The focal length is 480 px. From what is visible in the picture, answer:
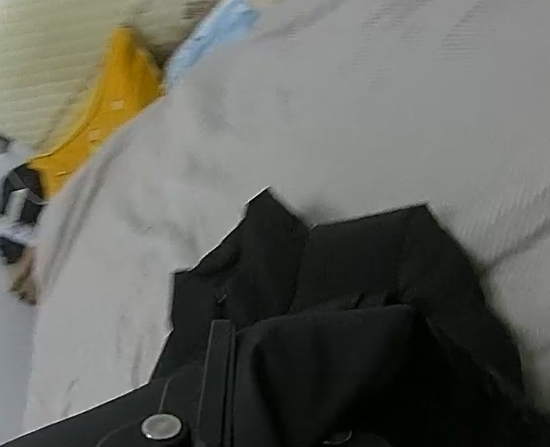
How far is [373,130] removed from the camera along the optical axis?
545 mm

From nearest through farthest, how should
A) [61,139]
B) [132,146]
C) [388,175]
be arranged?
[388,175], [132,146], [61,139]

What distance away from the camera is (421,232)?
0.40 meters

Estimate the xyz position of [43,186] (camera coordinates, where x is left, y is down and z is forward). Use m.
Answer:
(0.840, -0.134, 1.606)

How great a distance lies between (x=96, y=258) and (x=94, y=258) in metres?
0.01

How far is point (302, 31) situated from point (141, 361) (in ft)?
1.97

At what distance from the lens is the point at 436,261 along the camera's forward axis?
37.5 cm

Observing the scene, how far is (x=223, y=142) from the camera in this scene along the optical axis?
0.79m

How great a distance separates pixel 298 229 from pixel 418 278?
0.16 meters

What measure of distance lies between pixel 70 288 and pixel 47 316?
0.17 metres

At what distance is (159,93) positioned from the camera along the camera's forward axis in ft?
3.89

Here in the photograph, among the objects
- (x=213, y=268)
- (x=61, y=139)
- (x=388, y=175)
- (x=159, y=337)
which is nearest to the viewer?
(x=388, y=175)

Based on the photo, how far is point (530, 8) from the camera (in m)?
0.41

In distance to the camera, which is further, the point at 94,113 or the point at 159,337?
the point at 94,113

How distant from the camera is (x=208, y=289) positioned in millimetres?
575

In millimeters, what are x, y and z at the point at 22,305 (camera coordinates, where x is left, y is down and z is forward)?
(999, 332, 1702)

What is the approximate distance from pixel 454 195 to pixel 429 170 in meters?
0.05

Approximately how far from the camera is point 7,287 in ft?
5.56

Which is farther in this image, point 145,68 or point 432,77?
point 145,68

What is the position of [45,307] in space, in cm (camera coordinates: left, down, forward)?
(64.8, 24.4, 124.1)

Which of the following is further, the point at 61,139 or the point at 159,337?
the point at 61,139

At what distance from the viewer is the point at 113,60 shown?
3.921ft

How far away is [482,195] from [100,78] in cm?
116.5
